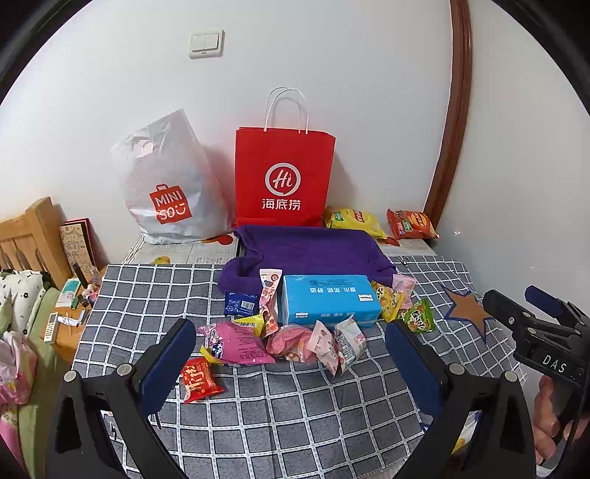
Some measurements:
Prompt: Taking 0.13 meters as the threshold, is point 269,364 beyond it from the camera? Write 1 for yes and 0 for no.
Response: 1

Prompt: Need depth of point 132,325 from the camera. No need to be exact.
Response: 31 centimeters

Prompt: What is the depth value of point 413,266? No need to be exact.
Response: 54 centimeters

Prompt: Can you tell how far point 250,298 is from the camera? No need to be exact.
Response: 39 centimeters

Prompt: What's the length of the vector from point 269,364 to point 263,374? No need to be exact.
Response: 2 centimeters

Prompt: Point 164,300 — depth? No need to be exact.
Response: 37 centimeters

